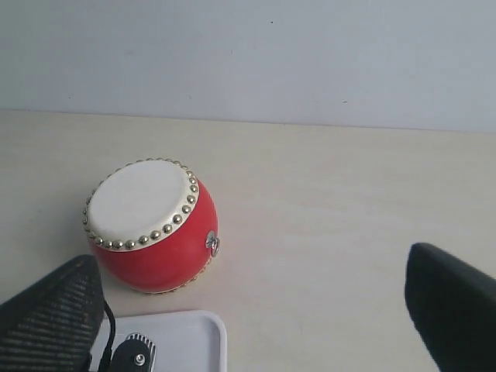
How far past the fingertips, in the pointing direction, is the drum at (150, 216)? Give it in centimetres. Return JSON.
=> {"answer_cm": 23.7}
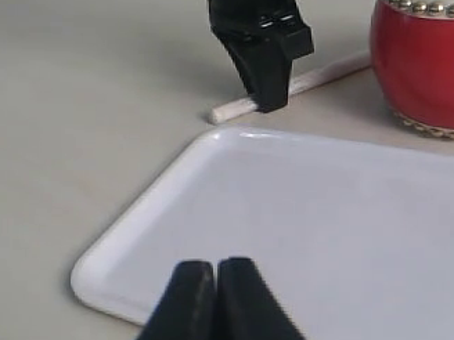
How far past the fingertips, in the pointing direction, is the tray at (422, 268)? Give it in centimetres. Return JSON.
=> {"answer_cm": 22.6}
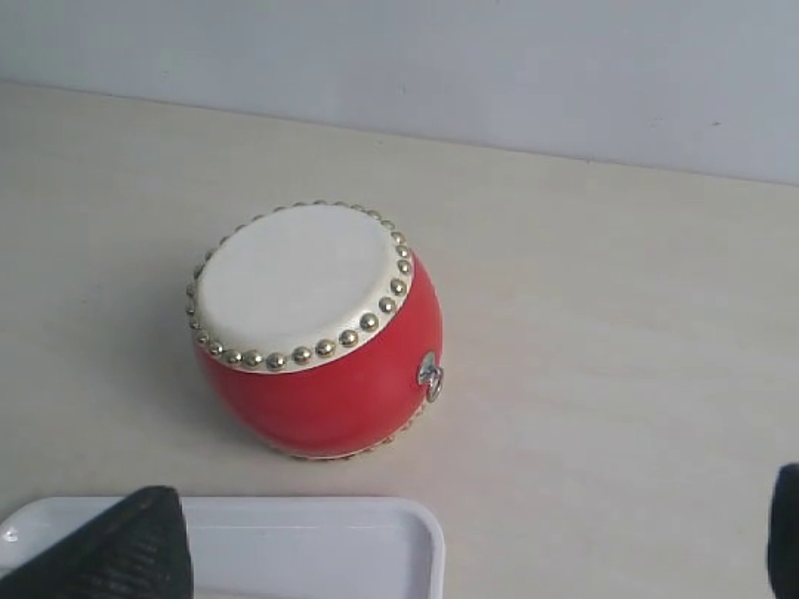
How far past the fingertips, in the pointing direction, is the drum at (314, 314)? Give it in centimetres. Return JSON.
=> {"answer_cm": 24.7}
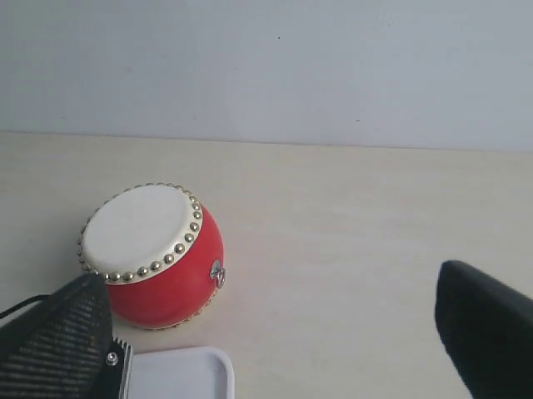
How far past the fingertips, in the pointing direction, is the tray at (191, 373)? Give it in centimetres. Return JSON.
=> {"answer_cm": 20.4}
